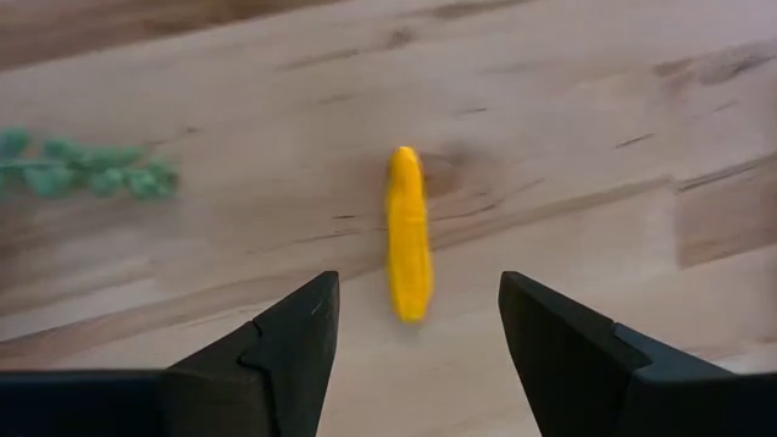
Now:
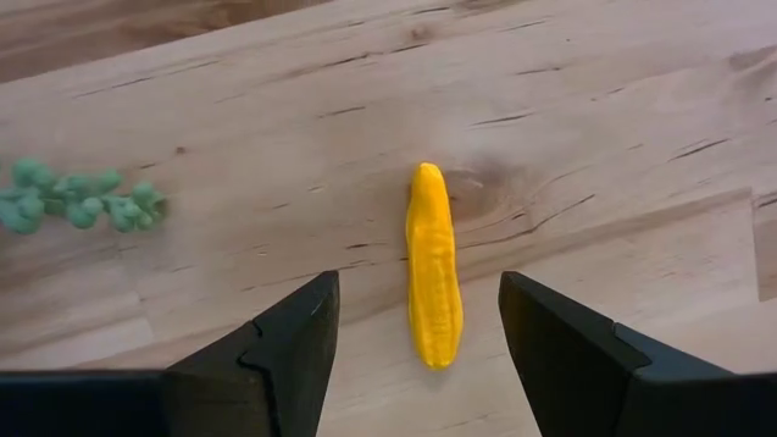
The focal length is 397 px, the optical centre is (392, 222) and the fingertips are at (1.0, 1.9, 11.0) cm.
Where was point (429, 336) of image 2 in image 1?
[404, 294]
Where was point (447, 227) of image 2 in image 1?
[420, 204]
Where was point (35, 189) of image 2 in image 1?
[63, 161]
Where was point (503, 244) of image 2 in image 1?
[468, 218]
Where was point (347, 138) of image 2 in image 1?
[335, 124]
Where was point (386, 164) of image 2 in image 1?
[368, 147]
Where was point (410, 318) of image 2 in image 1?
[388, 279]
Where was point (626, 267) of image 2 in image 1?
[571, 240]
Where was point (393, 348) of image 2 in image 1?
[372, 305]
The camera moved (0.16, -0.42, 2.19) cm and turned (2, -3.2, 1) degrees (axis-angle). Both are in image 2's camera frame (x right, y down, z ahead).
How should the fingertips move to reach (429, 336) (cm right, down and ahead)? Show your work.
Match in image 1: (404, 294)
Lens distortion: small
Corrected for the turn = (404, 294) rotated by (-2, 3.2, -1) degrees = (428, 308)
Parallax in y = 308 - 336 = -28 px
Pixels from centre = 308 - 222 = 86 px
Depth = (focal length * move down - pixels from centre * move ahead) / parallax = (397 * (-0.42) - 86 * 2.19) / (-28) = (-166.74 - 188.34) / (-28) = -355.08 / (-28) = 12.7 cm
Right of the camera = (x - centre x) * depth / focal length = (429 - 392) * 12.7 / 397 = 1.2 cm
Down from the camera = (y - centre y) * depth / focal length = (336 - 222) * 12.7 / 397 = 3.6 cm
Offset = (right, down, depth) - fingertips = (1.2, 3.6, 12.7) - (1.0, 1.9, 11.0) = (0.2, 1.7, 1.7) cm
Would closing now pinch that exact spot? no
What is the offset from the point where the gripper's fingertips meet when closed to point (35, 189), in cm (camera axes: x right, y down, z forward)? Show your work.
Match in image 1: (63, 161)
Lens distortion: small
Corrected for the turn = (63, 161) rotated by (-2, 3.2, -1) degrees = (99, 183)
Parallax in x = 99 - 35 = 64 px
Pixels from centre = 99 - 392 = -293 px
Depth = (focal length * move right - pixels from centre * move ahead) / parallax = (397 * 0.16 - (-293) * 2.19) / 64 = (63.52 - (-641.67)) / 64 = 705.19 / 64 = 11.0 cm
Right of the camera = (x - centre x) * depth / focal length = (35 - 392) * 11.0 / 397 = -9.9 cm
Down from the camera = (y - centre y) * depth / focal length = (189 - 222) * 11.0 / 397 = -0.9 cm
Offset = (right, down, depth) - fingertips = (-9.9, -0.9, 11.0) - (1.0, 1.9, 11.0) = (-10.9, -2.8, 0.0) cm
Would closing now pinch that exact spot? no
